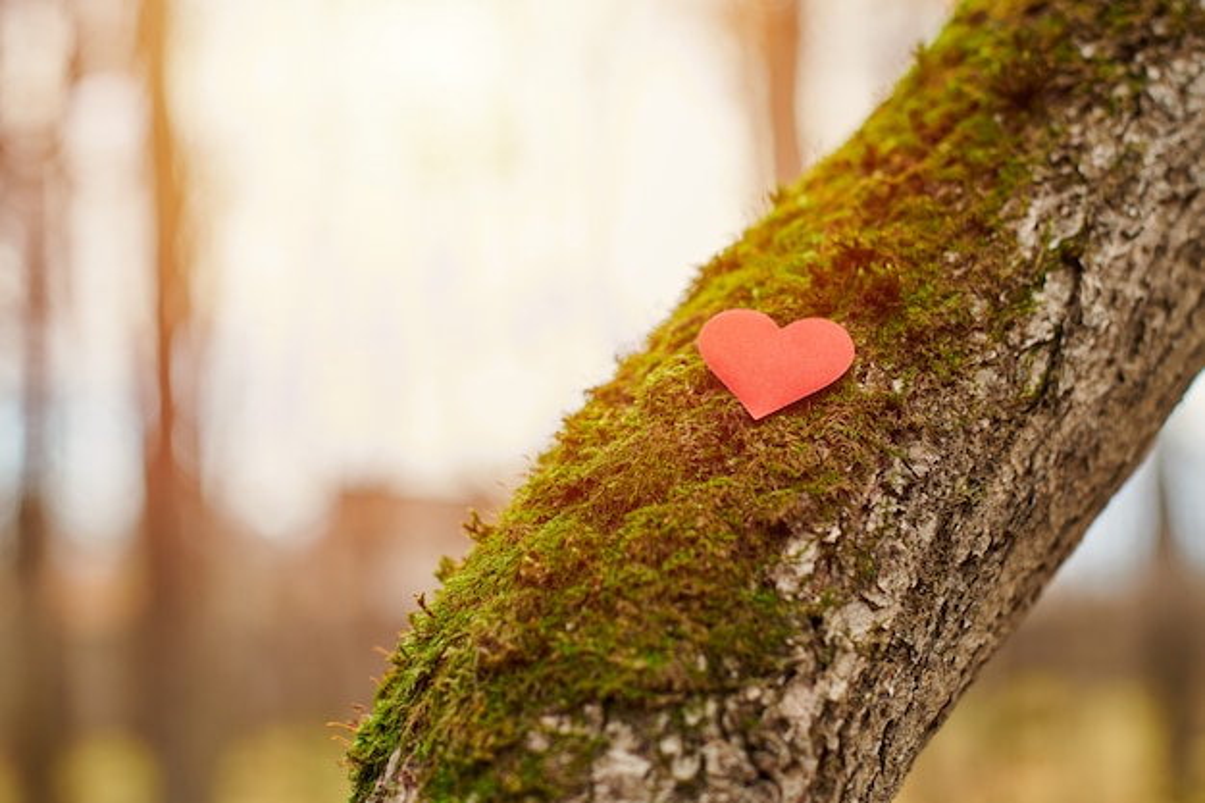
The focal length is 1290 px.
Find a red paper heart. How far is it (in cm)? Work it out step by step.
Location: (774, 357)
Endpoints: (699, 351), (851, 362)
Size in the image = sqrt((851 - 699)^2 + (362 - 351)^2) = 152 px
Real size: about 4.0 cm
Distance from the camera = focal length * real size / size in the image = 1290 * 4.0 / 152 = 33.9 cm
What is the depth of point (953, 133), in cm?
39.6
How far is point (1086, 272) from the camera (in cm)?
36.5
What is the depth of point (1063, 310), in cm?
35.8
